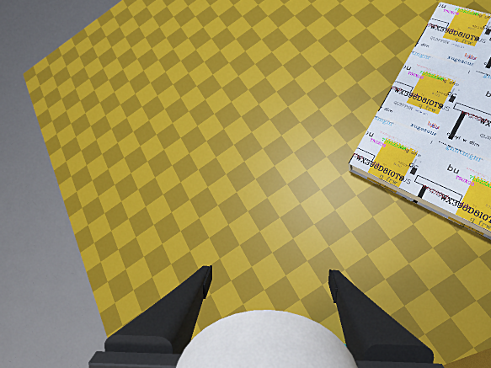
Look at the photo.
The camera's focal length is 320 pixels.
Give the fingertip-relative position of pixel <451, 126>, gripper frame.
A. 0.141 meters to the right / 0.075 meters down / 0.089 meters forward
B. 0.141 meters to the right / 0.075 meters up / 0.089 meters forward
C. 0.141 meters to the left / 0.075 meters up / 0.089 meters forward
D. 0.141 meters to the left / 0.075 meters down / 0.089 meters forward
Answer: B.
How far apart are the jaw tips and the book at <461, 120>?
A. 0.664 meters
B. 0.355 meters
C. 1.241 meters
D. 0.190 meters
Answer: D.
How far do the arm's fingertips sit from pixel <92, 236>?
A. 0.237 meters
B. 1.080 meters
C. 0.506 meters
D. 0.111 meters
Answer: A.
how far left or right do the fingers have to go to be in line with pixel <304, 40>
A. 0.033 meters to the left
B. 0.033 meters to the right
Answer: B.
